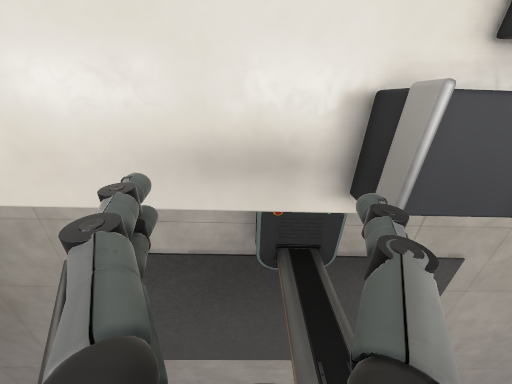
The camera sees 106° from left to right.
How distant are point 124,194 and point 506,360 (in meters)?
3.670

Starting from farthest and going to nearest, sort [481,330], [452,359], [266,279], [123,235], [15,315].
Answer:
1. [481,330]
2. [15,315]
3. [266,279]
4. [123,235]
5. [452,359]

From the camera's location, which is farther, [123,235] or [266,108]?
[266,108]

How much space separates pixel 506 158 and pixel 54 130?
513 millimetres

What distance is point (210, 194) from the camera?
0.923 ft

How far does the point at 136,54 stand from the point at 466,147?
1.167 feet

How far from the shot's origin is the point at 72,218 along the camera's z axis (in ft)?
3.905

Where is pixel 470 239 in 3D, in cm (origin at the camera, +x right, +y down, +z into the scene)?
(143.3, 31.7, 129.1)

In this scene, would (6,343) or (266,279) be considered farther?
(6,343)

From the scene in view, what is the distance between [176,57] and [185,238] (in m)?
1.208

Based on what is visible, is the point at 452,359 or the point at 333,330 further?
the point at 333,330

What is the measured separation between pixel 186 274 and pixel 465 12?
1.577 meters

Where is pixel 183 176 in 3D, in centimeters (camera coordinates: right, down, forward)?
(-10.1, -2.2, 26.9)

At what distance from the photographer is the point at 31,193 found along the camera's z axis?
278 mm

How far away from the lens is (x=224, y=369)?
78.98 inches

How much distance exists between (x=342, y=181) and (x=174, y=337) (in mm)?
2116

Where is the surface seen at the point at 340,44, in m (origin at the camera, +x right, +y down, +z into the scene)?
(0.090, -0.157, 0.206)

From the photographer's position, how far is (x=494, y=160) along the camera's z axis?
7.89 inches

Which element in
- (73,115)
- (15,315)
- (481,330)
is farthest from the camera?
(481,330)

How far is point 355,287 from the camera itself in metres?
1.452

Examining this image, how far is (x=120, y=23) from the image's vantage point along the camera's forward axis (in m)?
0.196

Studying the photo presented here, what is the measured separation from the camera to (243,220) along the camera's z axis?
1.208 metres

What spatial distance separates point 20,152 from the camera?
0.827 ft
